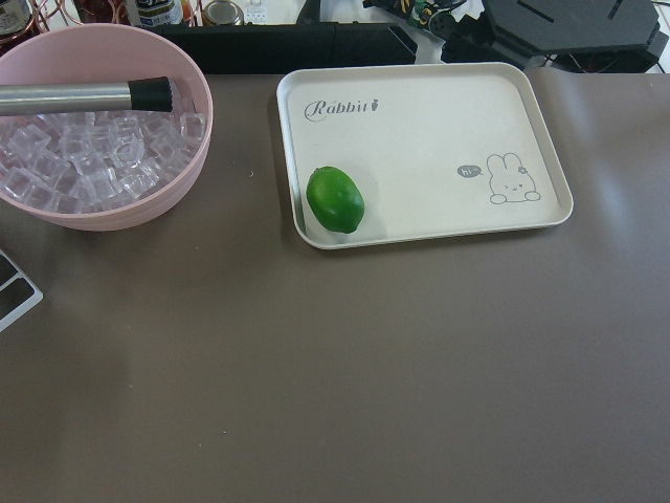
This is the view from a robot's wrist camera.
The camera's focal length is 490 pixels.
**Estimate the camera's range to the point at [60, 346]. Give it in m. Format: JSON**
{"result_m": 0.422}

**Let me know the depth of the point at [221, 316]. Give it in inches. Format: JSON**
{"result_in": 17.6}

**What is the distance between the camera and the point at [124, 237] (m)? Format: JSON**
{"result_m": 0.466}

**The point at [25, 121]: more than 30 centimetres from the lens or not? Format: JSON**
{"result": true}

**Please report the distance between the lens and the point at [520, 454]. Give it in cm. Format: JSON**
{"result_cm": 43.6}

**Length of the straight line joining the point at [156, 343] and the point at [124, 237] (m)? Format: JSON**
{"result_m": 0.109}

